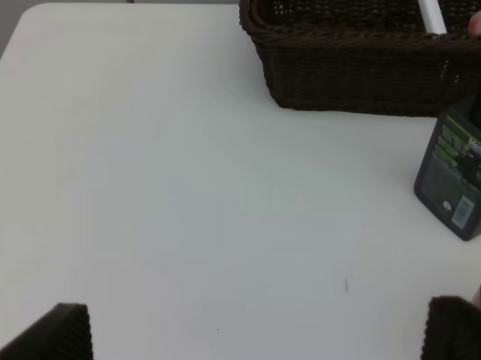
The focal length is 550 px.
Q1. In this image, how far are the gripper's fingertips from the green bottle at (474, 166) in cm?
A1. 30.8

